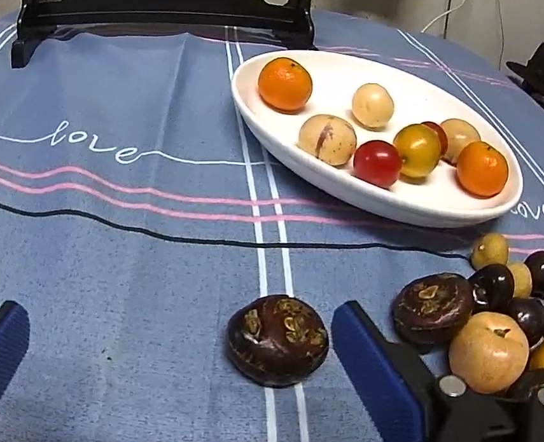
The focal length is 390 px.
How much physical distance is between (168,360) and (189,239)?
0.07 metres

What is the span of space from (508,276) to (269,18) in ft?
1.33

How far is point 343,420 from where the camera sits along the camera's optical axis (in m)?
0.15

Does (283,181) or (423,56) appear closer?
(283,181)

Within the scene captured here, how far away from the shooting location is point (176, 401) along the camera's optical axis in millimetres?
139

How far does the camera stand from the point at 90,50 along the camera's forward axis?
0.38 meters

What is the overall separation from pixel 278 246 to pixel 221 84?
0.21 meters

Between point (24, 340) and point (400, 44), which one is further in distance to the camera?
point (400, 44)

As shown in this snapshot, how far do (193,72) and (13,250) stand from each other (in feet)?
0.86

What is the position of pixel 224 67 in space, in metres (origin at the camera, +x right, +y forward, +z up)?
(-0.045, 0.391, 0.163)

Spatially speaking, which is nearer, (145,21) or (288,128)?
(288,128)

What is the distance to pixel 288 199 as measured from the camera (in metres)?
0.24

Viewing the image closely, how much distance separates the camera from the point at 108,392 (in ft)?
0.44

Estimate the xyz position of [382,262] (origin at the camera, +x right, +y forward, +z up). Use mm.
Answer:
(65, 222, -25)

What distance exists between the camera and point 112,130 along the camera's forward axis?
263 mm

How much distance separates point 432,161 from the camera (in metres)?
0.27

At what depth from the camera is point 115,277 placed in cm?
17.4
